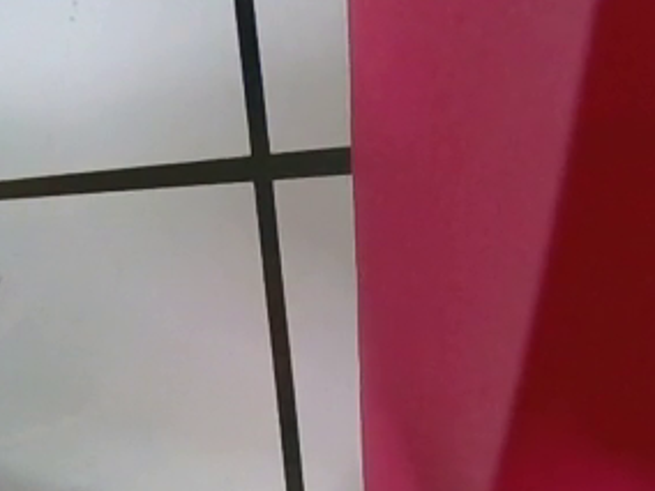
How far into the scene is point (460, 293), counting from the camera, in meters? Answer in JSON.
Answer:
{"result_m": 0.122}
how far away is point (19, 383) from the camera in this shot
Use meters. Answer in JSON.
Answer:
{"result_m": 0.196}
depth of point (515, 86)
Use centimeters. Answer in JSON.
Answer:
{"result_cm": 11.3}
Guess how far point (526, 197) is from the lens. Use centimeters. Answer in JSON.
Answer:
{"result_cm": 11.4}
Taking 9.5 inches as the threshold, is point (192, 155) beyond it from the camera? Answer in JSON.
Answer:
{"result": false}
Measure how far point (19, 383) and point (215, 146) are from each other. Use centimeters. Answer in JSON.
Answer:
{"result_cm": 8.3}
